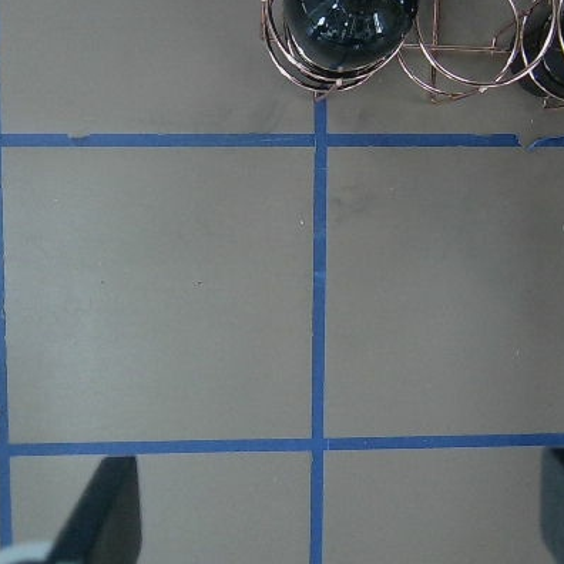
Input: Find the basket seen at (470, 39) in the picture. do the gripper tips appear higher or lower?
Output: The gripper tips are lower in the picture.
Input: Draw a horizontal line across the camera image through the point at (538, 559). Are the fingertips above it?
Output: Yes.
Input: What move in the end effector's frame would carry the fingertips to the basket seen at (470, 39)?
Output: It's 12.6 centimetres to the right, 16.5 centimetres up and 35.5 centimetres forward.
